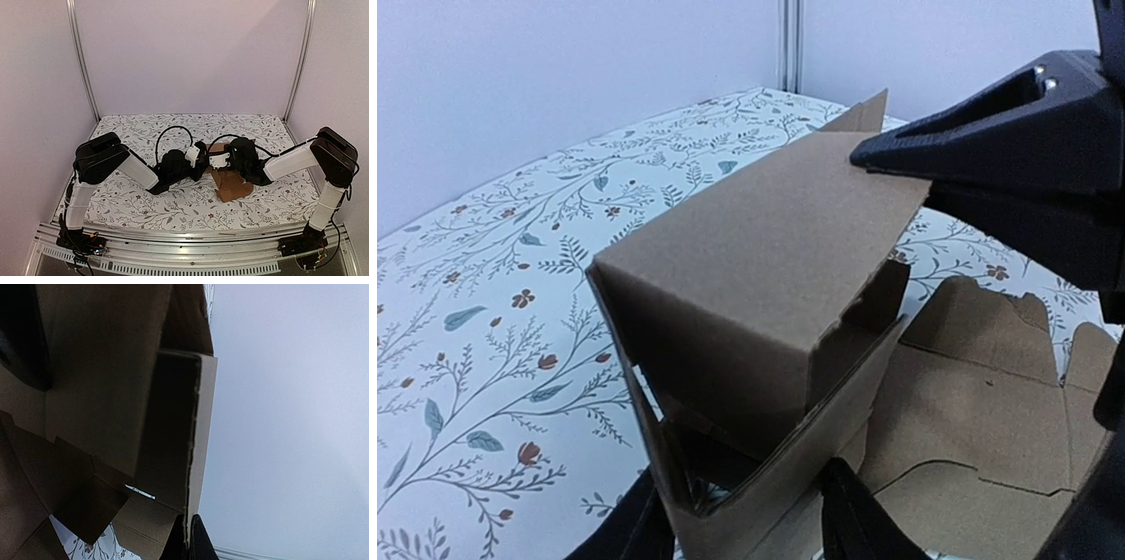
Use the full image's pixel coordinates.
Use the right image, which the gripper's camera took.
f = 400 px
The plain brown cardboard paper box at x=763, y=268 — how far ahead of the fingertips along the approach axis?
0.006 metres

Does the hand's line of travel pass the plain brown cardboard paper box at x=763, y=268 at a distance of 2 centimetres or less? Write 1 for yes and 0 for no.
0

